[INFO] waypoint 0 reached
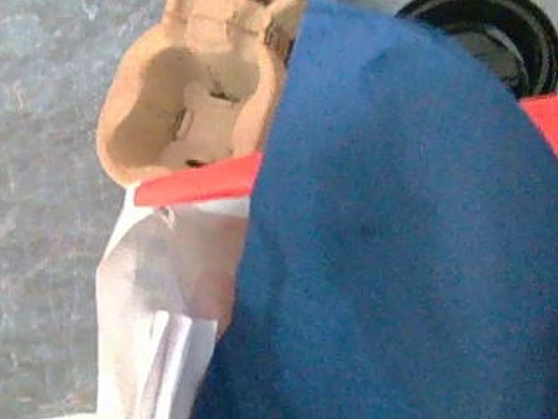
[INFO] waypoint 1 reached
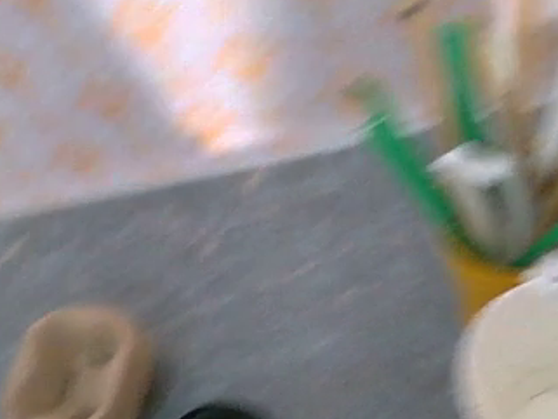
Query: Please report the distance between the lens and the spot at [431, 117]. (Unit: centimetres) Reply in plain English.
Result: Somewhere near 61.1 centimetres.
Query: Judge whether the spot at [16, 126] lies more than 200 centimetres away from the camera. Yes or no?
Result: No
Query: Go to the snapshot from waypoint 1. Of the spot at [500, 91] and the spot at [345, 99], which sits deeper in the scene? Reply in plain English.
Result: The spot at [345, 99] sits farther back.
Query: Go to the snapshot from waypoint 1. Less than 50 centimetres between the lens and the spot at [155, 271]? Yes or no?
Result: No
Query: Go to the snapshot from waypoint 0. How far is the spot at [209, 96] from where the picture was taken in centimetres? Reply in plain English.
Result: Maybe 42.7 centimetres.
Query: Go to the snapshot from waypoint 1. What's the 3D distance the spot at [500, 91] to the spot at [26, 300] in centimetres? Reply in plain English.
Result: That's roughly 47.7 centimetres.
